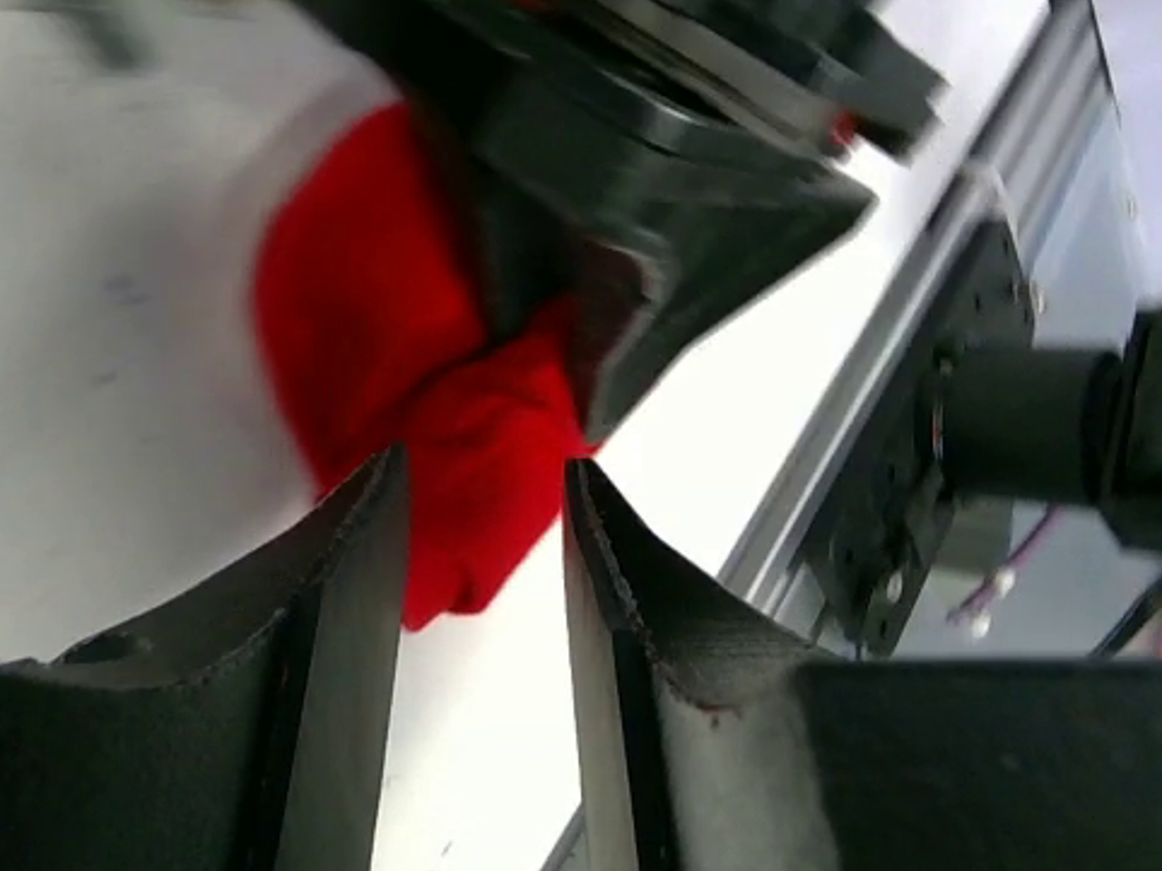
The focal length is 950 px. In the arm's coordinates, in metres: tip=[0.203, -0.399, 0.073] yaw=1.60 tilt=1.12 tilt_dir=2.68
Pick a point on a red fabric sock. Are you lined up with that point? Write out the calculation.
Red fabric sock: pixel (367, 314)
Going straight down, the gripper lands at: (297, 455)
Gap right in the picture ≈ 0.010 m
Gap up in the picture ≈ 0.029 m
Picture right, in the arm's axes = (cos(yaw), sin(yaw)) = (cos(1.60), sin(1.60)) = (-0.029, 1.000)
Picture up, in the arm's axes = (-sin(yaw), cos(yaw)) = (-1.000, -0.029)
Move = gap right × picture right + gap up × picture up = 0.010 × (-0.029, 1.000) + 0.029 × (-1.000, -0.029) = (-0.029, 0.009) m
Target = tip + move = (0.203, -0.399) + (-0.029, 0.009) = (0.174, -0.390) m
Distance to move = √((-0.029)² + 0.009²) = 0.030 m
Lined up (within 0.02 m)? 0.030 ≥ 0.02, so no
